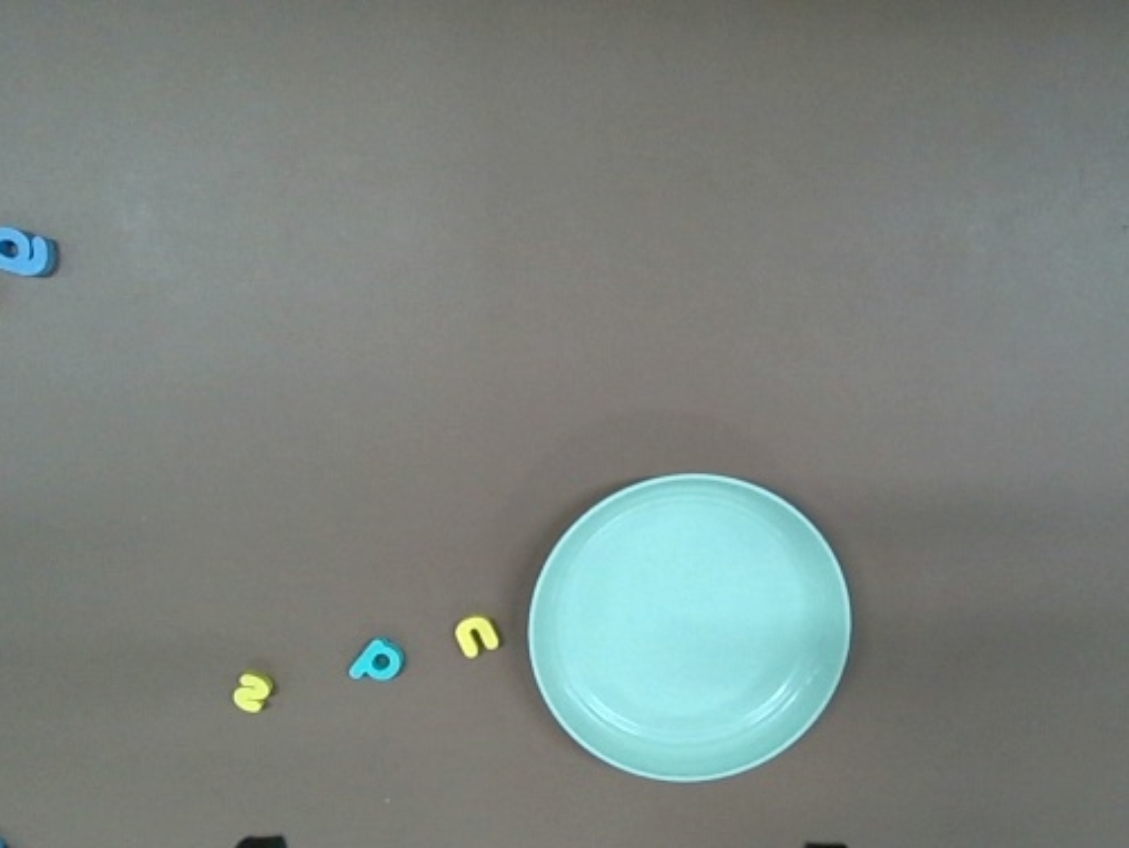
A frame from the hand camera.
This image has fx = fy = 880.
<question>Is the pale mint-green plate located at (688, 607)'s width under 14 inches? Reply YES or NO.</question>
<answer>YES</answer>
